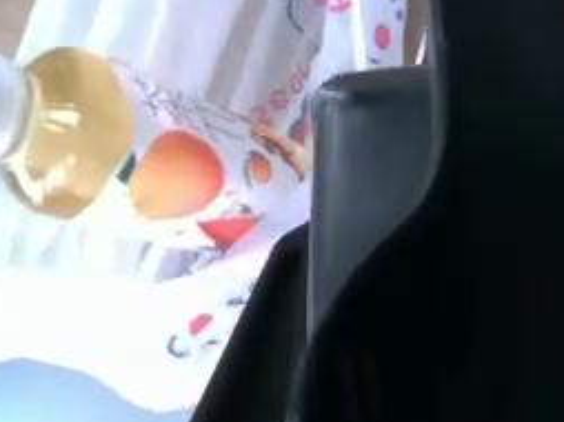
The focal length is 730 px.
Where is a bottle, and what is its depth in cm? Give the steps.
Position in the image: (121, 154)
Edges: (71, 221), (134, 74)
Size in pixels = sqrt((134 - 71)**2 + (221 - 74)**2) = 160 px
Actual size ~ 6.4 cm
Depth = focal length * actual size / size in pixels = 730 * 6.4 / 160 = 29.2 cm
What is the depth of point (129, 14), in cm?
38.3
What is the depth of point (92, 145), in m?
0.278
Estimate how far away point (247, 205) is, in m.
0.323
